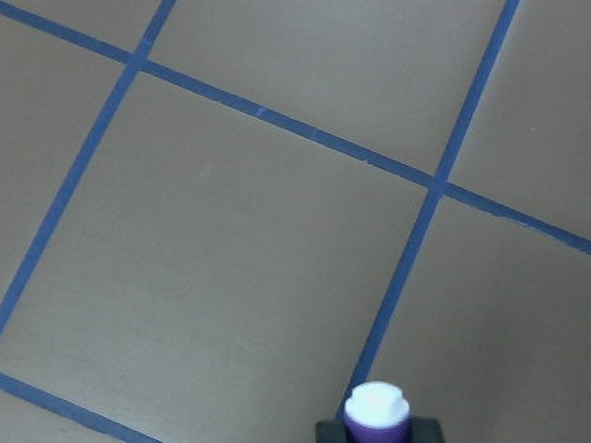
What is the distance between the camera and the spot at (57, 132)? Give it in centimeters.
Looks like 44.9 cm.
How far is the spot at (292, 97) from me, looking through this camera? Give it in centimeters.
Approximately 45.2 cm.
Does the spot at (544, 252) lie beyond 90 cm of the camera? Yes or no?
no
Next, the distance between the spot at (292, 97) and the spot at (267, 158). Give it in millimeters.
They're about 48 mm apart.
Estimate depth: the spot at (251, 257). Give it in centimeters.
About 43.4 cm.
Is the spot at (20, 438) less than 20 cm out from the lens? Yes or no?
no
